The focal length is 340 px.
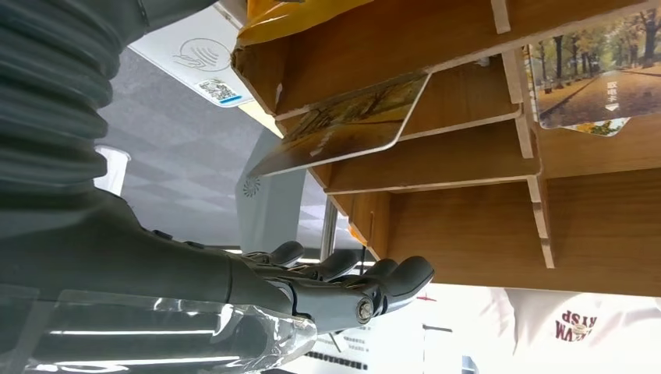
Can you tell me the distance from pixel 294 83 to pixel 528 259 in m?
0.167

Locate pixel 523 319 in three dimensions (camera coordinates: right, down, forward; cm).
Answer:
(41.5, 27.6, 71.2)

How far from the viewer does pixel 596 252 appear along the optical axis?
179 mm

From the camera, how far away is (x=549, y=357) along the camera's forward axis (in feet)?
2.286

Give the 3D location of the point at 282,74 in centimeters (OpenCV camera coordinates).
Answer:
(-2.4, -6.0, 17.1)

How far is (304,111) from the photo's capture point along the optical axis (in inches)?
6.21

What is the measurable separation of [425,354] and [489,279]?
23.426 ft

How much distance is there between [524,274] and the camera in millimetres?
195

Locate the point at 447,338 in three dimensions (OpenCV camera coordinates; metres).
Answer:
(2.254, 2.814, 6.367)

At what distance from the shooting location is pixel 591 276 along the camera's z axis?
0.177 meters

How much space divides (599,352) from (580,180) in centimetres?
72.7

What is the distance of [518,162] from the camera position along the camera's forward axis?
0.456 feet

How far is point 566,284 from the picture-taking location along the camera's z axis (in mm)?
182

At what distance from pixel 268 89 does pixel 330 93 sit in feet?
0.111

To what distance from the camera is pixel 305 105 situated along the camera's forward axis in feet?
0.504

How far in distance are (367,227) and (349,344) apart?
6.467 m

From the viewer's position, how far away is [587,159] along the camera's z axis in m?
0.186
